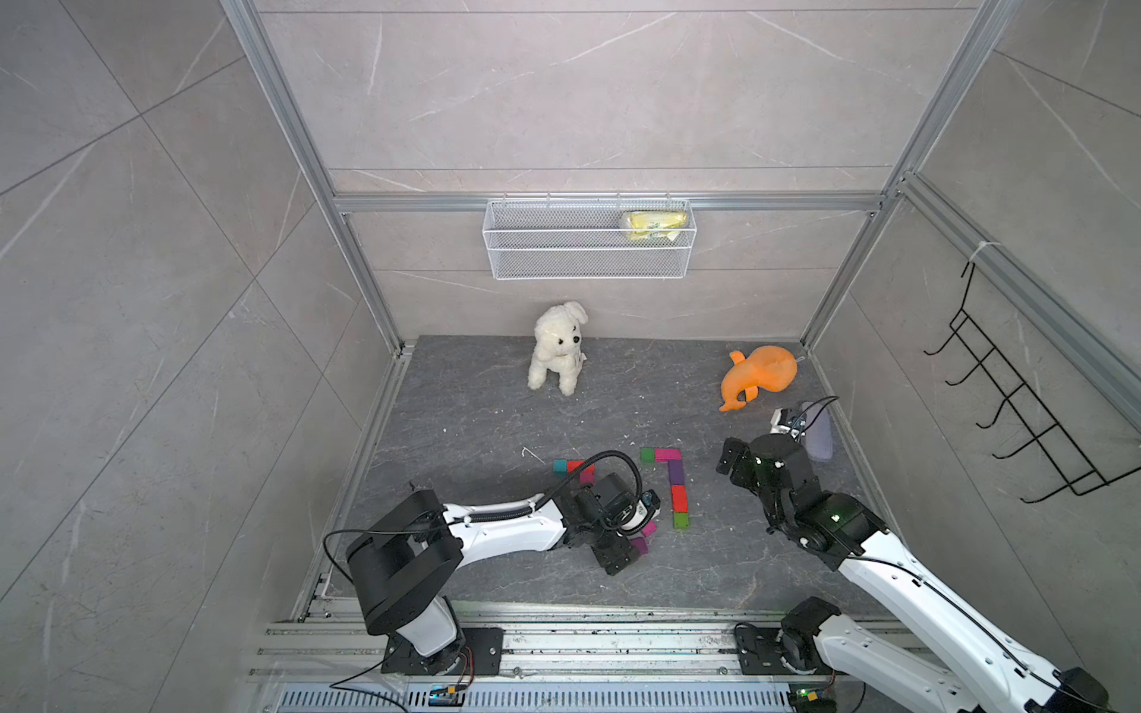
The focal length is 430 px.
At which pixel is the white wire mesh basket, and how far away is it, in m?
(524, 229), 0.938 m
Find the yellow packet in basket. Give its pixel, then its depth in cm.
(644, 224), 86.8 cm
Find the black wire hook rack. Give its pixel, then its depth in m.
(1078, 473), 0.601 m
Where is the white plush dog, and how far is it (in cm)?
(558, 340), 98.7 cm
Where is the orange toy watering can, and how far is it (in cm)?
(769, 368), 108.2 cm
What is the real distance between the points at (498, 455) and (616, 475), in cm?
40.9
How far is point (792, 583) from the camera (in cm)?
82.9
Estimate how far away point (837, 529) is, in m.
0.52
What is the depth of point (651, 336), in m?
1.25
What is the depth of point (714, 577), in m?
0.83
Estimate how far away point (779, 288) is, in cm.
113.6
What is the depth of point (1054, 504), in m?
0.64
